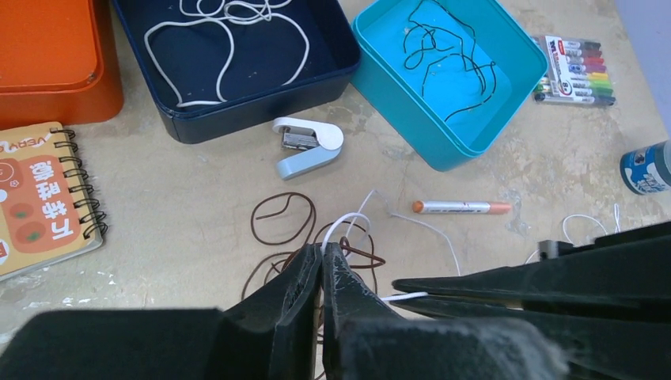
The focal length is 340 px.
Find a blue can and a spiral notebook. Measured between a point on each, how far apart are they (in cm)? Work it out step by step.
Blue can: at (644, 162), depth ≈ 45.0 cm
Spiral notebook: at (52, 226), depth ≈ 25.1 cm
Gap in the image plane ≈ 62.5 cm
Depth gap = 45.0 - 25.1 = 19.9 cm
Straight-line distance = √(gap in the image plane² + depth gap²) = √(62.5² + 19.9²) = 65.6 cm
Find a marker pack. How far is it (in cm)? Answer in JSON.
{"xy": [574, 83], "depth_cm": 47.0}
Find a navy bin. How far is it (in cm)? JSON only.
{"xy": [191, 49], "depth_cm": 32.3}
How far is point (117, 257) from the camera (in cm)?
26.9
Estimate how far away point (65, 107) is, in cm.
25.4
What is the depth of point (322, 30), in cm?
36.4
